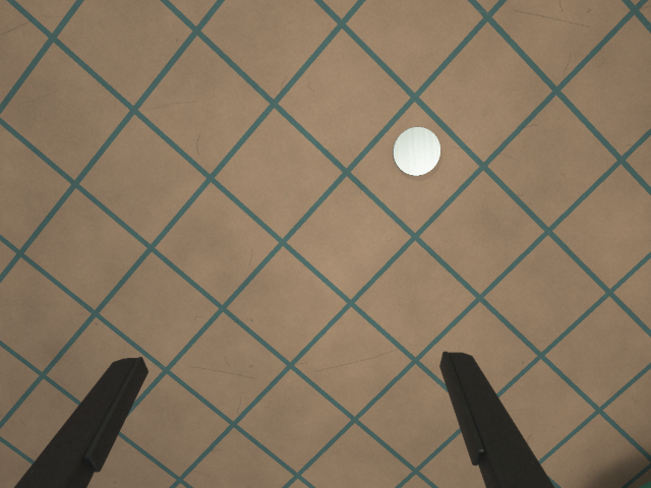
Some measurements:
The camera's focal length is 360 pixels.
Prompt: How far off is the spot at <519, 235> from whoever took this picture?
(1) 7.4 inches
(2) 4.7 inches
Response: (1)

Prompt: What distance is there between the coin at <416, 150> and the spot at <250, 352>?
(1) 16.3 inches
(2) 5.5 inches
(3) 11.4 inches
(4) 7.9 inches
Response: (2)

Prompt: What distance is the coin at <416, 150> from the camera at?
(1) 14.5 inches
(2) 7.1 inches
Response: (2)

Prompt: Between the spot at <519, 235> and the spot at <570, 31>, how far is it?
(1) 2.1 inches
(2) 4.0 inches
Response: (2)

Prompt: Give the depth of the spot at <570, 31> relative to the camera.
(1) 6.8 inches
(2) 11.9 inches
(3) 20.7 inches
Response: (1)

